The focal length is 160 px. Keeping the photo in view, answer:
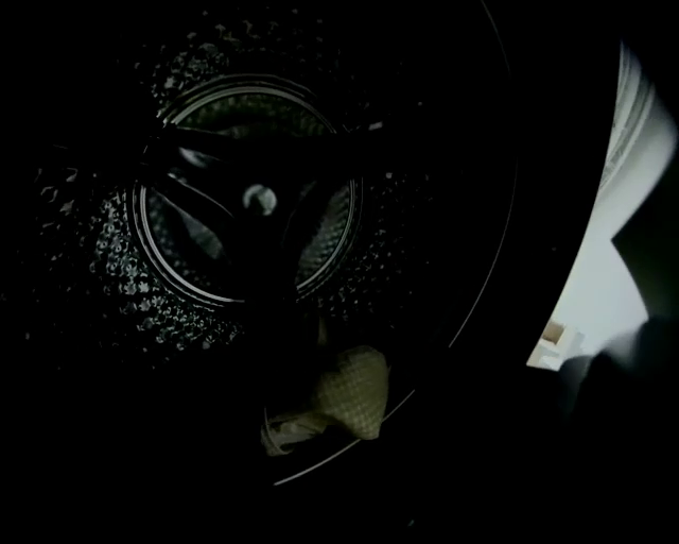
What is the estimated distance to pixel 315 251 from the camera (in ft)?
1.357

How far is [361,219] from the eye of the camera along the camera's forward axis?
40.4cm

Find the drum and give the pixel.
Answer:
[116, 276]

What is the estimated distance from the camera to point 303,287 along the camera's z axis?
1.365ft

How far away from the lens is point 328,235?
16.32 inches

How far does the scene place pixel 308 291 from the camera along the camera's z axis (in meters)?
0.415

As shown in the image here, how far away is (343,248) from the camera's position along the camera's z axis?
430mm

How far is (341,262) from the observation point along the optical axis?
0.424m
